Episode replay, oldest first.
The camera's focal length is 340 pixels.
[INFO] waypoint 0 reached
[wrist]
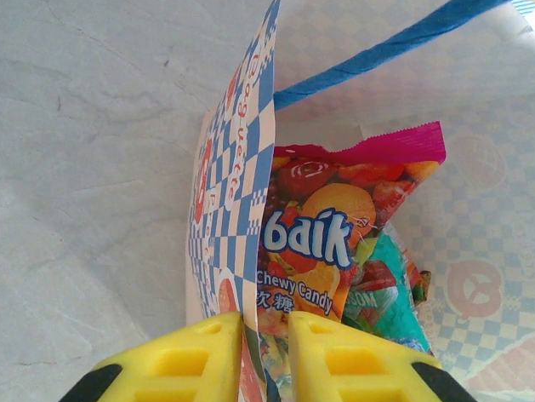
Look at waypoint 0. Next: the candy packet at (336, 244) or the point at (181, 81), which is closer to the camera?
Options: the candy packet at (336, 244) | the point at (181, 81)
the candy packet at (336, 244)
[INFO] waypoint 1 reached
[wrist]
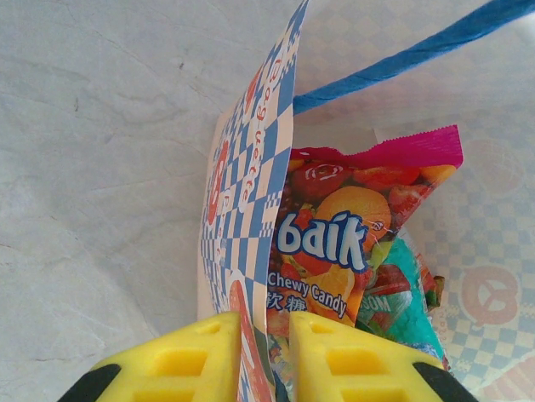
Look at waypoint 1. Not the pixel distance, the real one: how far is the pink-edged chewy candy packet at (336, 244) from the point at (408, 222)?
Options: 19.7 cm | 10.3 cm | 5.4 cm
19.7 cm
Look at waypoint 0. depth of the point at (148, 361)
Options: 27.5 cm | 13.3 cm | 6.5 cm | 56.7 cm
6.5 cm
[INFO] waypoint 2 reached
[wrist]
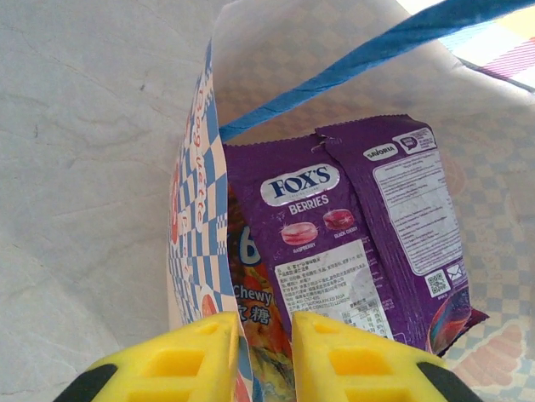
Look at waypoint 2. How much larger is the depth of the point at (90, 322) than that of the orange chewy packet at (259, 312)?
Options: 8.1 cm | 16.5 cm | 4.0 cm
8.1 cm
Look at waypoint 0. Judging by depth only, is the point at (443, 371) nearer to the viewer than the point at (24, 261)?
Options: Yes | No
Yes
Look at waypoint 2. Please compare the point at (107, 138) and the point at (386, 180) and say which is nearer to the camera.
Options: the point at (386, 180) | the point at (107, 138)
the point at (386, 180)
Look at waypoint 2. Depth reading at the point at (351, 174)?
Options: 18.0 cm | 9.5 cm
18.0 cm
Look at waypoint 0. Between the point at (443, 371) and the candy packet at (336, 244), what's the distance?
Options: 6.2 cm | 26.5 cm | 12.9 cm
12.9 cm
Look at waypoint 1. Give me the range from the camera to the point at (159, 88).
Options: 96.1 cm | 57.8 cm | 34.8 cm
34.8 cm
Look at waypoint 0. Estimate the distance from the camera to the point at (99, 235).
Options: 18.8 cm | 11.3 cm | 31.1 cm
31.1 cm
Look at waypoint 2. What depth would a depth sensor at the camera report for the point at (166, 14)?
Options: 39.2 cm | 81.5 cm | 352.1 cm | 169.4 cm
39.2 cm
